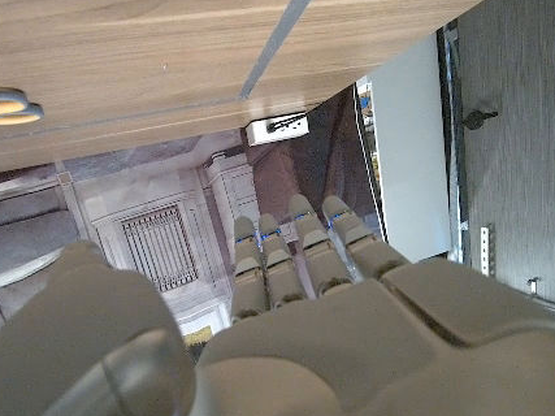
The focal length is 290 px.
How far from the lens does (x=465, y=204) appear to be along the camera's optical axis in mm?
1940

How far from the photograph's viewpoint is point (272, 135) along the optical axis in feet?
2.348

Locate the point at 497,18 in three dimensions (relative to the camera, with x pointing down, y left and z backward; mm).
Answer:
(-806, -1010, -1524)

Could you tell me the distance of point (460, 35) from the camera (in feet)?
5.534

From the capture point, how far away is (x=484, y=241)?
75.20 inches

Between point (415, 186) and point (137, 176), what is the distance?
63.48 inches

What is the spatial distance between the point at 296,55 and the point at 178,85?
5.95 inches

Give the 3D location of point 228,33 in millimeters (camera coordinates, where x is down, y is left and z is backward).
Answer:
(-148, 47, -272)

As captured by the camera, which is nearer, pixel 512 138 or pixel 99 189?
pixel 99 189

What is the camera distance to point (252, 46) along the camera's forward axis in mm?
314

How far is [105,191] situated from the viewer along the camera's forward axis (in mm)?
661

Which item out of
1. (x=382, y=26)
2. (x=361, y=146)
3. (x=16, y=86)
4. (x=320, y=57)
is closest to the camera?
(x=16, y=86)

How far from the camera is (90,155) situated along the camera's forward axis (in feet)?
2.078

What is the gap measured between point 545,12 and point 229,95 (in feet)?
5.190

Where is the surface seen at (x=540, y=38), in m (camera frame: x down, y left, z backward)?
(-0.656, -1.099, -1.401)

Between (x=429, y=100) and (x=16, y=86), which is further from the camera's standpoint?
(x=429, y=100)

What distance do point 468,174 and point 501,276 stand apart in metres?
0.596

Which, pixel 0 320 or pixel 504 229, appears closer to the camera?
pixel 0 320

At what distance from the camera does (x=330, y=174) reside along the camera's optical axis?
2.749 feet

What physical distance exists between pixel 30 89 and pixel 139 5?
0.165m

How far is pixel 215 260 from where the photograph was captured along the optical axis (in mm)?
754

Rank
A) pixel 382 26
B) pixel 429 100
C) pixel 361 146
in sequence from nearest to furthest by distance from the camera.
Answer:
pixel 382 26, pixel 361 146, pixel 429 100

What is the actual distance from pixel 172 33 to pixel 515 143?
185.6 centimetres
